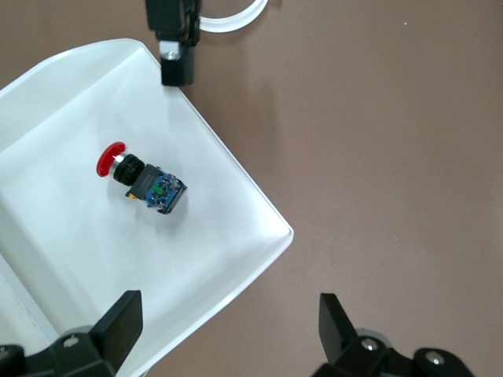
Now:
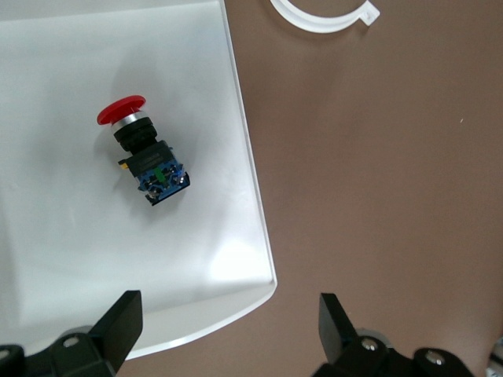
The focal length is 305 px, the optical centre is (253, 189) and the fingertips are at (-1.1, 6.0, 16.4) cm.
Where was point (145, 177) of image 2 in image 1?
[149, 196]
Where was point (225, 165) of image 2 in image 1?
[206, 160]
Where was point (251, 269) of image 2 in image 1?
[267, 227]
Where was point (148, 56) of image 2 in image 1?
[113, 113]
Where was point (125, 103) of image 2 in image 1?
[108, 151]
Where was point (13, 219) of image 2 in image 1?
[79, 274]
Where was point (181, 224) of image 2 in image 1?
[196, 220]
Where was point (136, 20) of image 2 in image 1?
[94, 94]
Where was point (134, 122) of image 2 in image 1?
[122, 162]
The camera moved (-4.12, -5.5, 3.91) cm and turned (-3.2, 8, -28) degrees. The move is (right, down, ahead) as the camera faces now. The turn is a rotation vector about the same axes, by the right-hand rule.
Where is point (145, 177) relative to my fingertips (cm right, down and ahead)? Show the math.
Same point in image 1: (149, 196)
Lens distortion: small
With the camera's turn undone = (149, 196) rotated by (3.2, -8, 28) degrees = (114, 116)
Shift in y = 116 - 177 = -61 px
Pixels from centre = 116 - 189 = -73 px
Depth = (focal length * move down - pixels from centre * move ahead) / shift = (305 * (-5.5) - (-73) * 3.91) / (-61) = (-1677.5 - (-285.43)) / (-61) = -1392.07 / (-61) = 22.8 cm
Right of the camera = (x - centre x) * depth / focal length = (145 - 253) * 22.8 / 305 = -8.1 cm
Down from the camera = (y - centre y) * depth / focal length = (177 - 189) * 22.8 / 305 = -0.9 cm
From the fingertips = (right, down, depth) - fingertips = (-8.1, -0.9, 22.8) - (-1.1, 6.0, 16.4) = (-7.0, -6.9, 6.4) cm
Between the fingers? no
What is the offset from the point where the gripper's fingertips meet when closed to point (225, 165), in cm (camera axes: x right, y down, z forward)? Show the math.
Same point in image 1: (206, 160)
Lens distortion: small
With the camera's turn undone = (206, 160) rotated by (3.2, -8, 28) degrees = (187, 112)
Shift in y = 112 - 165 = -53 px
Pixels from centre = 112 - 189 = -77 px
Depth = (focal length * move down - pixels from centre * move ahead) / shift = (305 * (-5.5) - (-77) * 3.91) / (-53) = (-1677.5 - (-301.07)) / (-53) = -1376.43 / (-53) = 26.0 cm
Right of the camera = (x - centre x) * depth / focal length = (225 - 253) * 26.0 / 305 = -2.4 cm
Down from the camera = (y - centre y) * depth / focal length = (165 - 189) * 26.0 / 305 = -2.0 cm
From the fingertips = (right, down, depth) - fingertips = (-2.4, -2.0, 26.0) - (-1.1, 6.0, 16.4) = (-1.3, -8.0, 9.6) cm
Between the fingers? no
